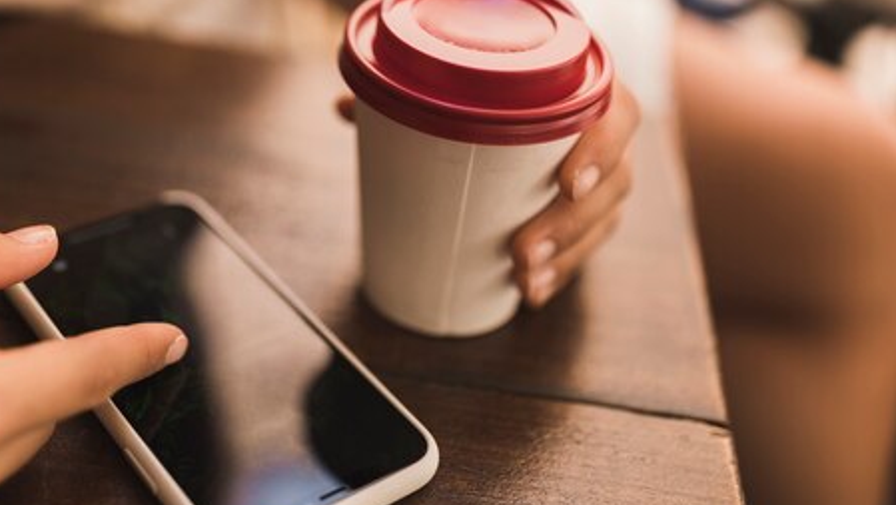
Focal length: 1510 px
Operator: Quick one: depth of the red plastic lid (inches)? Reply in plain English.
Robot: From the viewpoint of this photo, the red plastic lid is 19.1 inches away.
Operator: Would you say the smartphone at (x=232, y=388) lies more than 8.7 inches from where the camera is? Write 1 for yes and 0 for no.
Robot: 1
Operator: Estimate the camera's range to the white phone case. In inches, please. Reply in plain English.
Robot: From the lens, the white phone case is about 18.1 inches away.
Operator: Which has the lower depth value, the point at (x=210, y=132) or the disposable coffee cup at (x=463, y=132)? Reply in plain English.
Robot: Between the point at (x=210, y=132) and the disposable coffee cup at (x=463, y=132), the one more in the foreground is the disposable coffee cup at (x=463, y=132).
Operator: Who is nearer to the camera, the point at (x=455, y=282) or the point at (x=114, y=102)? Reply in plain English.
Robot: Between the point at (x=455, y=282) and the point at (x=114, y=102), the lens is nearest to the point at (x=455, y=282).
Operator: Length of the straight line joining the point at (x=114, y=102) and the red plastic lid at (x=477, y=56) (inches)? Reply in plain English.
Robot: In the real scene, the point at (x=114, y=102) and the red plastic lid at (x=477, y=56) are separated by 8.6 inches, point to point.
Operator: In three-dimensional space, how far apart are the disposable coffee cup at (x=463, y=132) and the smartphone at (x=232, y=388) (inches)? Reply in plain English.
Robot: Between the disposable coffee cup at (x=463, y=132) and the smartphone at (x=232, y=388), the distance is 4.5 inches.
